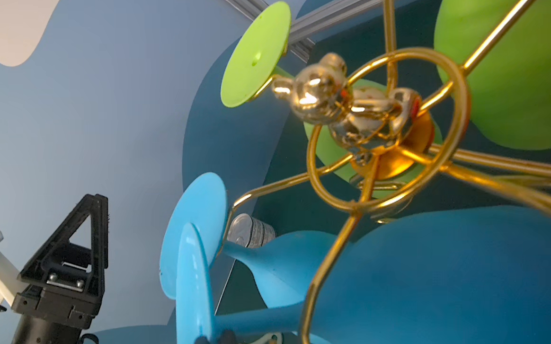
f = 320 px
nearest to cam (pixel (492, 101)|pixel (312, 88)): Pixel (312, 88).
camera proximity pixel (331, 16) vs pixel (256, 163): Pixel (331, 16).
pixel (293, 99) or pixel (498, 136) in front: Pixel (293, 99).
